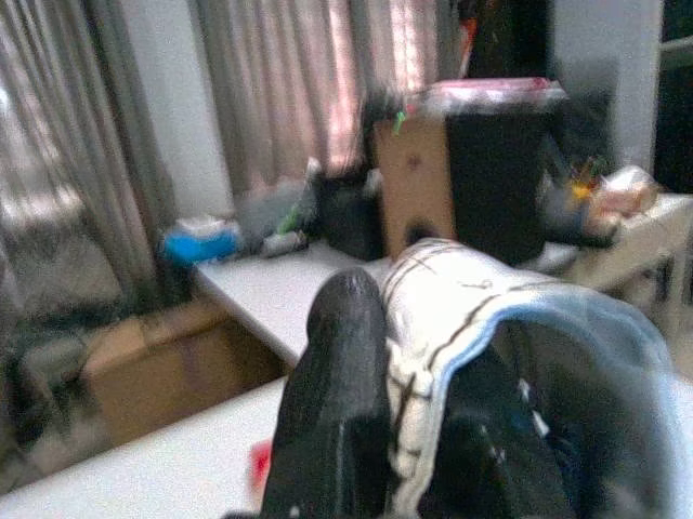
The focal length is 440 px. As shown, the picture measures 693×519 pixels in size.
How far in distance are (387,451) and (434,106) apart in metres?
0.83

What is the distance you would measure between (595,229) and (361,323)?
1.13 meters

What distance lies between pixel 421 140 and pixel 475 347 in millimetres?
842

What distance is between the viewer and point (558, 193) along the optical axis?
3.487ft

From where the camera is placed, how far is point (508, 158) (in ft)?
2.82

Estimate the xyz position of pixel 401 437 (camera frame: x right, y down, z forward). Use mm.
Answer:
(7, 24, 60)

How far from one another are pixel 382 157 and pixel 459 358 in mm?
934

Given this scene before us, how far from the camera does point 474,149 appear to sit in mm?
826

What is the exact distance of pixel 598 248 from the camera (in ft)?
3.36

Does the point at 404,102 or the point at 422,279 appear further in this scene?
the point at 404,102

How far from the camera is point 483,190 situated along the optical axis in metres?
0.84

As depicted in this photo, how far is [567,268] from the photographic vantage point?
1.01 m

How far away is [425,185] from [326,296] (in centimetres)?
81.9

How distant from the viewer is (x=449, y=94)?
81.7cm

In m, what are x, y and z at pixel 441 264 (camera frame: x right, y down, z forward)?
(0.017, 0.000, 0.084)

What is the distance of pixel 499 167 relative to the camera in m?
0.85

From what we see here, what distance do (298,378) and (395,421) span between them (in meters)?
0.02

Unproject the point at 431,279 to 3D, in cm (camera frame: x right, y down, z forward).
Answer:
(1.5, 0.3, 8.0)

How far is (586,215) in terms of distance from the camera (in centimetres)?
103.2

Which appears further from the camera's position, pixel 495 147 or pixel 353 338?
pixel 495 147
